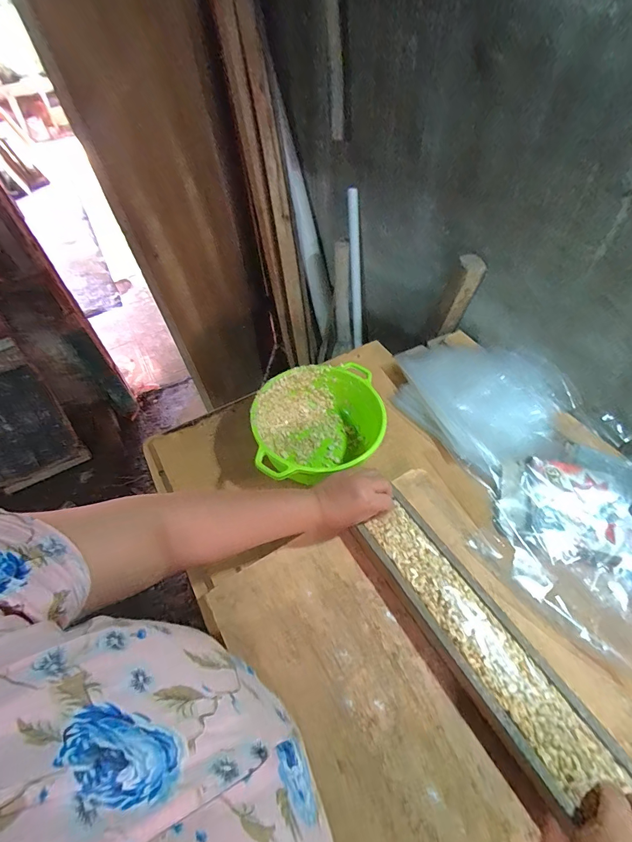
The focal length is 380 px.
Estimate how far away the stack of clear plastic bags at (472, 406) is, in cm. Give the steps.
Opposite edges: (393, 403), (572, 403)
True size ≈ 34.8 cm
Size in pixels = 572 - 393 = 179 px
Distance = focal length * true size / size in pixels = 380 * 34.8 / 179 = 73.9 cm
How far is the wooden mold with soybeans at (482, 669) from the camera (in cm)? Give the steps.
Opposite edges: (367, 522), (594, 788)
True size ≈ 42.0 cm
Size in pixels = sqrt((594 - 367)^2 + (788 - 522)^2) = 350 px
Distance = focal length * true size / size in pixels = 380 * 42.0 / 350 = 45.6 cm
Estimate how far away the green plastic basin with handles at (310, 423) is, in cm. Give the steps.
Opposite edges: (249, 423), (387, 423)
True size ≈ 23.0 cm
Size in pixels = 387 - 249 = 138 px
Distance = focal length * true size / size in pixels = 380 * 23.0 / 138 = 63.3 cm
